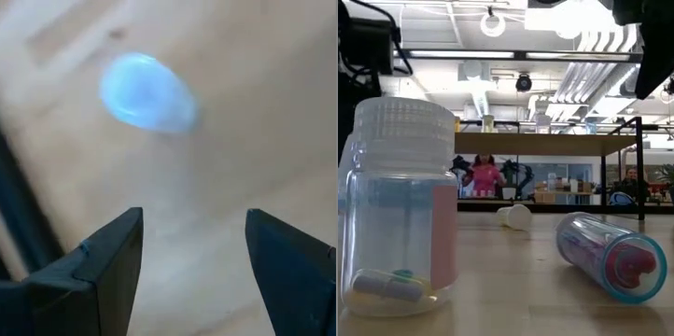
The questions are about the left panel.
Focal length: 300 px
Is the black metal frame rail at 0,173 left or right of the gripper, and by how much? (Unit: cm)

13.8cm to the left

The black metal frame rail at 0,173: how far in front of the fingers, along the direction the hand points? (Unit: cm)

11.2cm

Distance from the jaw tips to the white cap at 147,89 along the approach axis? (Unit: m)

0.111m

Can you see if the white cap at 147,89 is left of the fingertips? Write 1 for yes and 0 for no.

1

